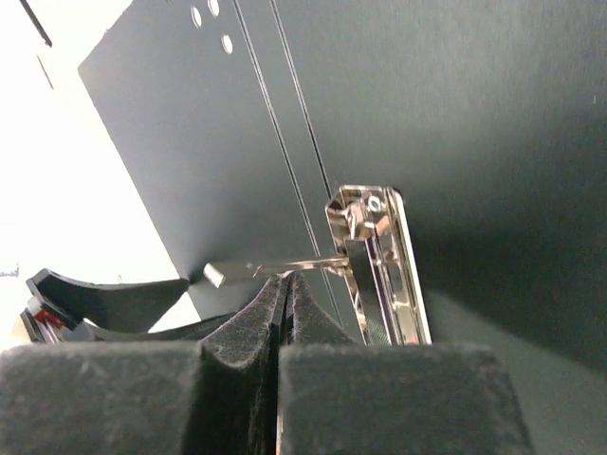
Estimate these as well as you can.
### Based on this photo, what's the distance between the spot at pixel x=504, y=216 and the spot at pixel x=579, y=75? I need it in cm. Return JSON.
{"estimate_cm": 3.9}

### Give me the range from the camera to the spot at pixel x=228, y=347. I need it in cm. Return JSON.
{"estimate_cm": 7.4}

### What depth does the camera see the spot at pixel x=504, y=216 at? I need it in cm. Return JSON.
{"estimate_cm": 10.5}

### Give the depth of the spot at pixel x=365, y=199 relative to the camera. I need it in cm. Return JSON.
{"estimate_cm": 13.9}

### Along the viewing direction, how far away is the spot at pixel x=176, y=254? I need it in cm. Return JSON.
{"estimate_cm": 35.2}

### From the camera, how far is the spot at pixel x=490, y=91? I need it in cm. Return JSON.
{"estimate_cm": 9.2}

### What depth would a depth sensor at the camera report for the spot at pixel x=220, y=311? I need it in cm. Return JSON.
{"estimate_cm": 33.8}

### Give the depth of the spot at pixel x=579, y=75 relative to the camera. I need it in cm. Return JSON.
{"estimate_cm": 7.8}

